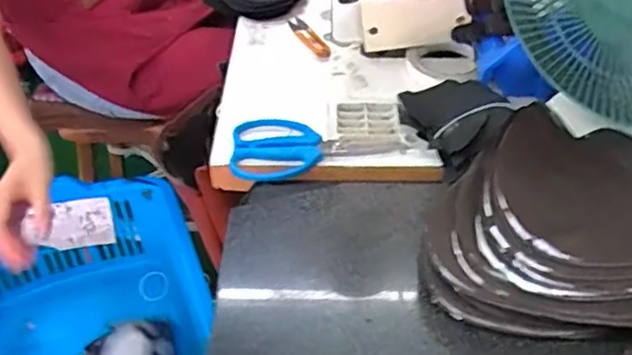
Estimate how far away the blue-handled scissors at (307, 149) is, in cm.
67.1
